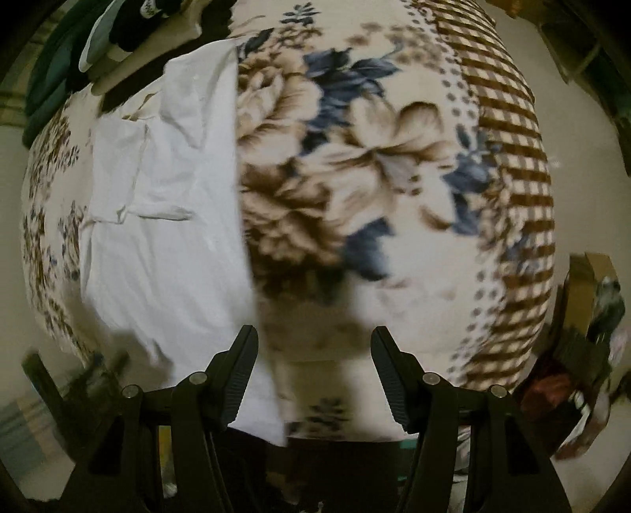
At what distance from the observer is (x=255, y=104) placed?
23.3 cm

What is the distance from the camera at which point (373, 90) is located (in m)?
0.206

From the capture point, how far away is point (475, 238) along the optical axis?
8.34 inches

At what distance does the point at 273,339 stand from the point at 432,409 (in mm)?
230

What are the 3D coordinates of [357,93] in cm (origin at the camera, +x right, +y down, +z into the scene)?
(4.8, -18.8, 21.1)

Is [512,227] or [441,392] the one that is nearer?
[441,392]

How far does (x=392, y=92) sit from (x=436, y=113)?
0.053m

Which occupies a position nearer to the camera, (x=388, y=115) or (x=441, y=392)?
(x=441, y=392)

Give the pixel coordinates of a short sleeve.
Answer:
(196, 103)

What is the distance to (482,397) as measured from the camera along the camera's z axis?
6.2 cm

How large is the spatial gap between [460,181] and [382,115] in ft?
0.345

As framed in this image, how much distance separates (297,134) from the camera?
23.1 centimetres

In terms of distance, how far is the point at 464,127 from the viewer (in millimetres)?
193

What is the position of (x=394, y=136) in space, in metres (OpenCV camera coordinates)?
(0.083, -0.134, 0.212)

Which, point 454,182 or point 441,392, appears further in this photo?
point 454,182

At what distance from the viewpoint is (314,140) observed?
0.750 feet

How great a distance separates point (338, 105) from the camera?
21.7 cm

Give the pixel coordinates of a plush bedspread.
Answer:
[355,177]

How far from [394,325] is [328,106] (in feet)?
0.801
